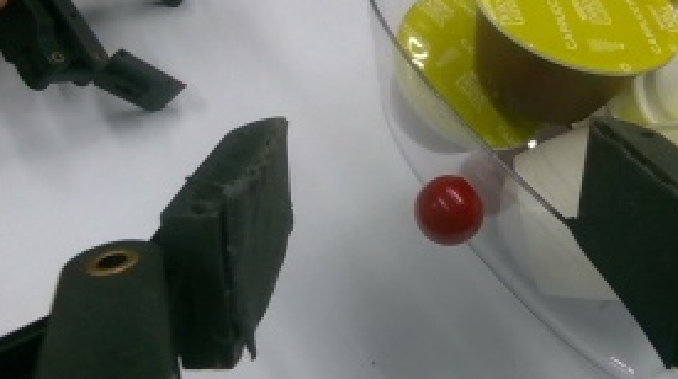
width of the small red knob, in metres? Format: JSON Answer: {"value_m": 0.017}
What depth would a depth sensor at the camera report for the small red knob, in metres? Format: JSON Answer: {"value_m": 0.127}
